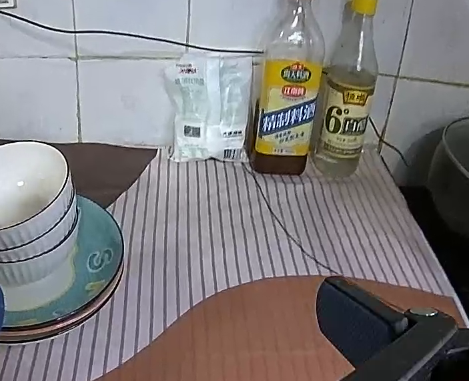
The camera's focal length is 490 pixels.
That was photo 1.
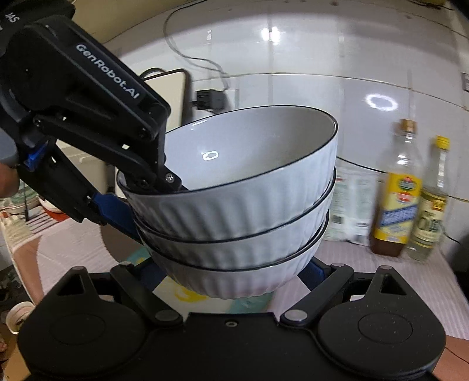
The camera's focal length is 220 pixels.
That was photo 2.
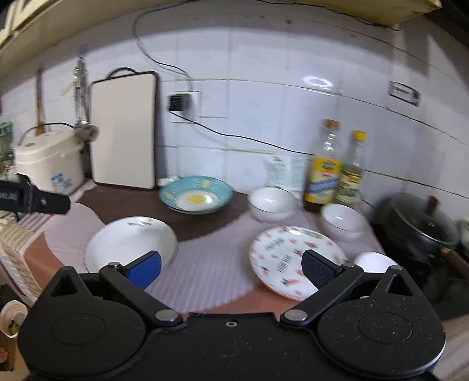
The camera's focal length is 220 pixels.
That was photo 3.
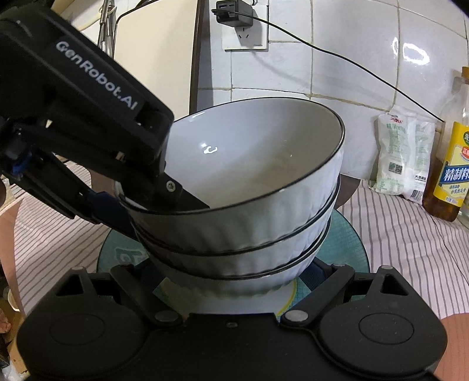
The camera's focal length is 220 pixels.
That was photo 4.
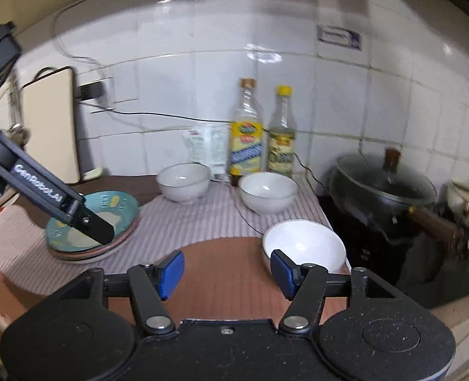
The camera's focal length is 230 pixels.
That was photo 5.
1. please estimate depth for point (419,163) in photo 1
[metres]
0.782 m
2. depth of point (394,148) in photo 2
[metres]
0.325 m
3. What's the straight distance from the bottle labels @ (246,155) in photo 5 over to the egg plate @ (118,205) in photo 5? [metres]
0.310 m
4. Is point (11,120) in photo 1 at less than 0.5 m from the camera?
no
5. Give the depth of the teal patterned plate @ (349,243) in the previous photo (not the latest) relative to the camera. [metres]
0.153 m
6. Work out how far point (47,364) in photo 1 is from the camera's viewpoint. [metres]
0.394 m
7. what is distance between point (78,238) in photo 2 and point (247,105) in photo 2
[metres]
0.480 m
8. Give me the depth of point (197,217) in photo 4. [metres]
0.063 m
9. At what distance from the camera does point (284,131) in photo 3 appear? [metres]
0.564 m
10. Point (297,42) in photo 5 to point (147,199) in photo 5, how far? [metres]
0.534 m
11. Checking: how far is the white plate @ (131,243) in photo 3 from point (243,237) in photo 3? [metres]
0.260 m
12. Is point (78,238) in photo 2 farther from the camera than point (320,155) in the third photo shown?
no
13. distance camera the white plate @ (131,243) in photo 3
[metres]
0.452 m
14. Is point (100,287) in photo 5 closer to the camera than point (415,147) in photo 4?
yes
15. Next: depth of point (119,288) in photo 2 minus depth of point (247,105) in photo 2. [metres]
-0.378 m
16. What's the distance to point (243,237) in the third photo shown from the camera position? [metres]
0.497 m
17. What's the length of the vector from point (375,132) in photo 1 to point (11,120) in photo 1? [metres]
0.554 m
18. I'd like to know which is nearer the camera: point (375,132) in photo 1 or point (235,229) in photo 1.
point (235,229) in photo 1
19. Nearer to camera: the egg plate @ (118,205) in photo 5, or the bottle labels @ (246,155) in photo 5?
the egg plate
